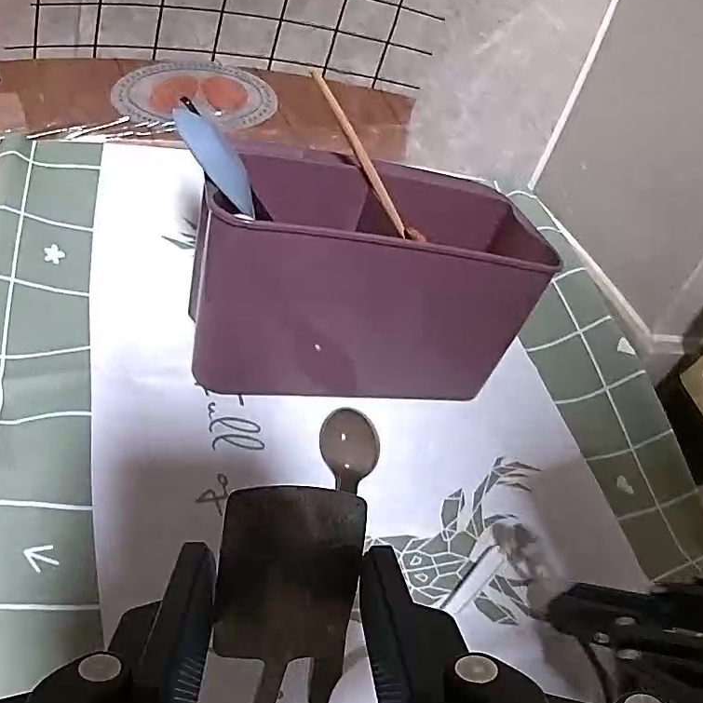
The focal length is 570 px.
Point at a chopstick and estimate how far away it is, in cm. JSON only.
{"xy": [363, 155], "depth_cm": 28.3}
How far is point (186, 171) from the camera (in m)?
0.368
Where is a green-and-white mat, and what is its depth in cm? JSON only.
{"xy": [3, 430], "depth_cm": 25.2}
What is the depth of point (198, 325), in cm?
28.0
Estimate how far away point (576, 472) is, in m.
0.330
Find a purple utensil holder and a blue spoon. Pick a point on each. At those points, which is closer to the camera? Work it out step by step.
Purple utensil holder: pixel (357, 309), depth ≈ 27.4 cm
Blue spoon: pixel (218, 155), depth ≈ 23.6 cm
Depths: 23.6 < 27.4
Closer: blue spoon
